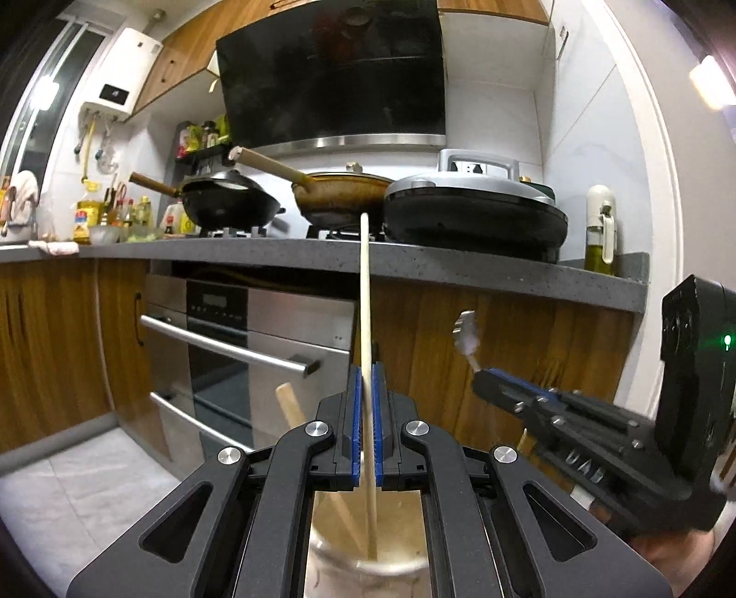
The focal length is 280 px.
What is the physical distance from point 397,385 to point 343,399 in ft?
1.085

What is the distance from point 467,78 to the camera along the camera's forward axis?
793 millimetres

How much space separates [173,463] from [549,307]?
3.578 ft

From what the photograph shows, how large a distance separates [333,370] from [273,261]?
19.3cm

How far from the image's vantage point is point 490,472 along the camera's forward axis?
6.2 centimetres

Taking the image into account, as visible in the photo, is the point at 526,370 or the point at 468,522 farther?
the point at 526,370

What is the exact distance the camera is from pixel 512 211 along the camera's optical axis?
0.290 m

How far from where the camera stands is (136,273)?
0.595m

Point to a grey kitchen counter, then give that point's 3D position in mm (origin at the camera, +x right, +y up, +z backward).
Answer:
[460, 267], at (116, 46, -341)

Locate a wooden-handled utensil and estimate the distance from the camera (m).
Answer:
(292, 407), 0.131 m

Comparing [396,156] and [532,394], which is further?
[396,156]

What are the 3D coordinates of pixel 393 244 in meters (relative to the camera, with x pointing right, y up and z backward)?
(0.033, 0.077, -0.362)

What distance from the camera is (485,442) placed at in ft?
1.239

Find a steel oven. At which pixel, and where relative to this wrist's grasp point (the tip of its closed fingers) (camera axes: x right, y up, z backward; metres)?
(239, 341), offset (-0.239, -0.034, -0.357)

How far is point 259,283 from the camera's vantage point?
56.4 centimetres

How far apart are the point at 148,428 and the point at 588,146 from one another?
1.485m

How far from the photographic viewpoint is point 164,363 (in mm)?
581

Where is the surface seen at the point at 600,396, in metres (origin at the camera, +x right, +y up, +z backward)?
(0.362, -0.145, -0.314)

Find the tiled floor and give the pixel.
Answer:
(69, 497)

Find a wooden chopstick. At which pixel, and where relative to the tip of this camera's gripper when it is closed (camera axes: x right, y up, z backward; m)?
(365,295), offset (-0.002, 0.040, -0.028)

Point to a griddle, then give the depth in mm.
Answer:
[474, 216], 307 mm

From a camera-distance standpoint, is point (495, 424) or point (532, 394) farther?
point (495, 424)

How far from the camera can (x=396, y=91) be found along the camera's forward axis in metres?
0.749
